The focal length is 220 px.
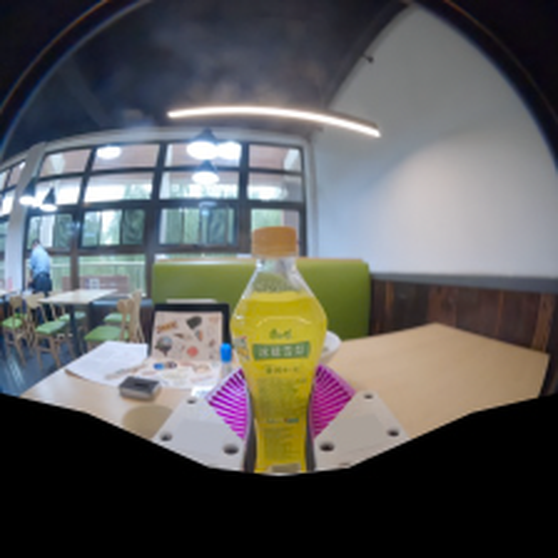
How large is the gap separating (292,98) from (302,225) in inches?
74.65

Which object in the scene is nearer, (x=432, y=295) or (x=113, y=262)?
(x=432, y=295)

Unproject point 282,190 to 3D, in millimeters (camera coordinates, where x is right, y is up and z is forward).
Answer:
(36, 1313, 3102)

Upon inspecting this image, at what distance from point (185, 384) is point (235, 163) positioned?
3.197 meters

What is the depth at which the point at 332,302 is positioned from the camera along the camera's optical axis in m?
1.236

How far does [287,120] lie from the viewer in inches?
99.72

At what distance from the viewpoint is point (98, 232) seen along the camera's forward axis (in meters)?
2.307

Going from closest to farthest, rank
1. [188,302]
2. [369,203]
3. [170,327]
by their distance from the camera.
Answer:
[170,327] < [188,302] < [369,203]

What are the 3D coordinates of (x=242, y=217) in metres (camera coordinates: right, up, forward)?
(-0.527, 0.841, 2.955)

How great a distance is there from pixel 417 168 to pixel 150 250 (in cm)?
309.3

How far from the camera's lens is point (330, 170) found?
7.605 feet

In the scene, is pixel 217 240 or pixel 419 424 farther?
pixel 217 240

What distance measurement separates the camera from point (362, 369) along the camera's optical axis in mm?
455

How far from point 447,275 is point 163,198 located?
3.228 metres

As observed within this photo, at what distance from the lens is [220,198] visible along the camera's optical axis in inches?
112.47

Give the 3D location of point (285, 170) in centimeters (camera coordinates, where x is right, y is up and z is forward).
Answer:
(7.5, 166.0, 309.2)

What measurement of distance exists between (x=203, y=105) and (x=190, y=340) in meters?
1.106

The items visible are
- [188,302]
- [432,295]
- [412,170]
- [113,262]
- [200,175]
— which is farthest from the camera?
[113,262]

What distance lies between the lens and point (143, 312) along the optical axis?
2265 mm

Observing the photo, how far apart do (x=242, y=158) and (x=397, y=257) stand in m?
2.662

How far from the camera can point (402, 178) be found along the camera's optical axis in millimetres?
1195

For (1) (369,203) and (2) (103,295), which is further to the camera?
(2) (103,295)

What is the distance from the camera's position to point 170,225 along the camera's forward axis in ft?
8.776
